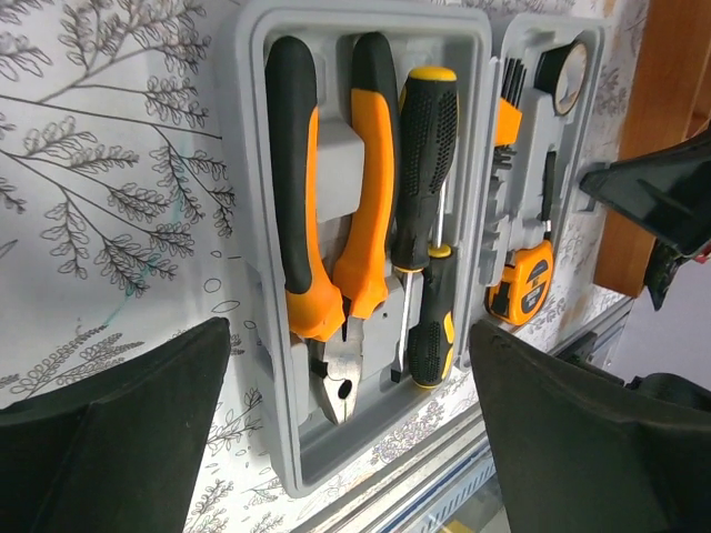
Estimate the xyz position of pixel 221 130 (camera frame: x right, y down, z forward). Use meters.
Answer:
(-0.043, -0.045, 0.137)

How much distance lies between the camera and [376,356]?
20.6cm

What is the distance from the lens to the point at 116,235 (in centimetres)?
12.7

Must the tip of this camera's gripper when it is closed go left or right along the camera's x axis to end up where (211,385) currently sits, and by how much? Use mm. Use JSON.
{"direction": "left", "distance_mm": 41}

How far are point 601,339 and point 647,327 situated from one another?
0.144 metres

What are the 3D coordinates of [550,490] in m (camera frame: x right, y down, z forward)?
(0.040, 0.045, 0.089)

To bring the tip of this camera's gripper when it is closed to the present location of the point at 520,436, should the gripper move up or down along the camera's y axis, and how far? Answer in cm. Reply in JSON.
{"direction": "down", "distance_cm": 2.1}

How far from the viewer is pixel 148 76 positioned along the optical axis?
119 millimetres

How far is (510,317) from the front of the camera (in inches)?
11.77

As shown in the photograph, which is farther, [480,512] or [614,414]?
[480,512]

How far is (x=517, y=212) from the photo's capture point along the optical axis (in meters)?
0.266

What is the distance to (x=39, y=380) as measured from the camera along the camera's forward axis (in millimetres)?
126

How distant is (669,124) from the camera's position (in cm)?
37.5

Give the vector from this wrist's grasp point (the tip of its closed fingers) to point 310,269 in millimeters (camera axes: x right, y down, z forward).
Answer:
(-12, -20, 0)

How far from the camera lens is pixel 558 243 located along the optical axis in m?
0.322

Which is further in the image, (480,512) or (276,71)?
(480,512)

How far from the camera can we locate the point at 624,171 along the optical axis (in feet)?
0.939

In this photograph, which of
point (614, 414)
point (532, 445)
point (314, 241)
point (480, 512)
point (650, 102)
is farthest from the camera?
point (480, 512)

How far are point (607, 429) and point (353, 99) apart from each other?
128 millimetres

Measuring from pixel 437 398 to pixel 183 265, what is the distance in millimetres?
231

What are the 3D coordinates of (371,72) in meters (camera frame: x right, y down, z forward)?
(0.005, -0.069, 0.147)

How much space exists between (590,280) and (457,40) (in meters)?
0.412

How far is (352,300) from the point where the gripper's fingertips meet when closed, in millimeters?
28

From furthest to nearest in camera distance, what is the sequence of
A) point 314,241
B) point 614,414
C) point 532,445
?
1. point 314,241
2. point 532,445
3. point 614,414

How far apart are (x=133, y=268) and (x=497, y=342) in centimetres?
11.2

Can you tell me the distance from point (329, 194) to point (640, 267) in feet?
1.430

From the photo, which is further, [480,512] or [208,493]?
[480,512]
